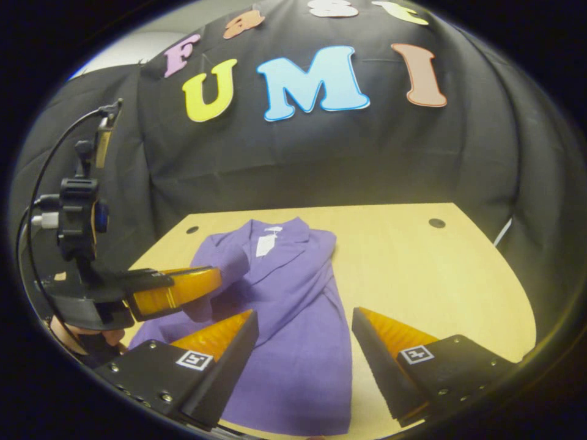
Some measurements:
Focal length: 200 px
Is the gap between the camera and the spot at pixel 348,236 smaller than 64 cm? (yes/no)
yes

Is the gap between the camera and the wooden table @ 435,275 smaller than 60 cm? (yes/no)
yes

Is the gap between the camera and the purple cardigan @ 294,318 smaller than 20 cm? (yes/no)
no

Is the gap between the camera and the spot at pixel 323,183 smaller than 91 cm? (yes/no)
yes

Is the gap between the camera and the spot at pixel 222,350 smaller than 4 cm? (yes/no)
no

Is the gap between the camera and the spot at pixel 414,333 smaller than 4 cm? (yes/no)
no

